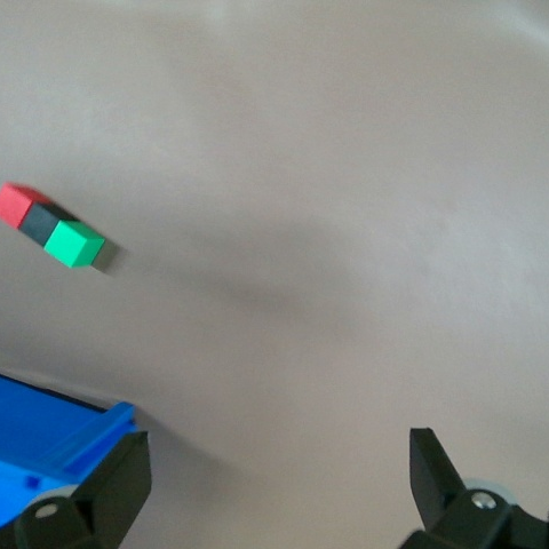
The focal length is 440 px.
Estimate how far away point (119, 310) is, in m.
0.490
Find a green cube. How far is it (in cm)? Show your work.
Location: (73, 245)
Edge pixels: (53, 231), (95, 256)
Apparent span = sqrt((95 - 53)^2 + (256 - 231)^2) = 49 px
True span ≈ 4.7 cm
Depth = focal length * true span / apparent span = 440 * 4.7 / 49 = 42.2 cm
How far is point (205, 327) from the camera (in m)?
0.482
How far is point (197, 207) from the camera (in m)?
0.470
